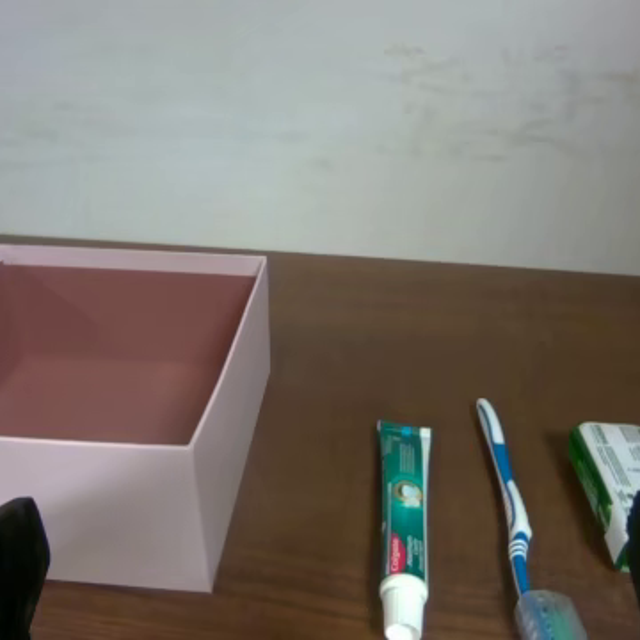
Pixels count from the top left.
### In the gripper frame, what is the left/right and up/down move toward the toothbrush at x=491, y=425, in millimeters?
Shift 107 millimeters right and 145 millimeters down.

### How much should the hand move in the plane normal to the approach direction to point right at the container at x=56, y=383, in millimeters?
You'd move 195 millimeters left and 145 millimeters down.

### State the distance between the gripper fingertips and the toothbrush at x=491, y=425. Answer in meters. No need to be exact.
Around 0.30 meters to the toothbrush at x=491, y=425.

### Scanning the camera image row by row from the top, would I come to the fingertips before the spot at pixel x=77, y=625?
Yes.

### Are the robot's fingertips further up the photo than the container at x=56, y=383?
No.

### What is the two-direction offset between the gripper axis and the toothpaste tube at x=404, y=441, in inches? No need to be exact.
It's 2 inches right and 6 inches down.

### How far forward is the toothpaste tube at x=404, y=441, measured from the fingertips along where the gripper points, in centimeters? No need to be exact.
22 centimeters along the approach axis.

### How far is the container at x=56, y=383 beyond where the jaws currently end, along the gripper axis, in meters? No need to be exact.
Still 0.29 meters.

